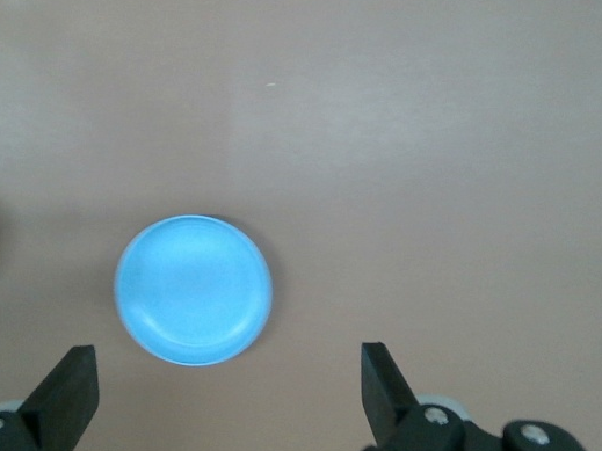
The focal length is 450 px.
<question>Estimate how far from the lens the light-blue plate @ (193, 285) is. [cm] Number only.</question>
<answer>58.9</answer>
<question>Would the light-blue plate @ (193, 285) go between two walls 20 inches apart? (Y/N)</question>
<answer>Y</answer>
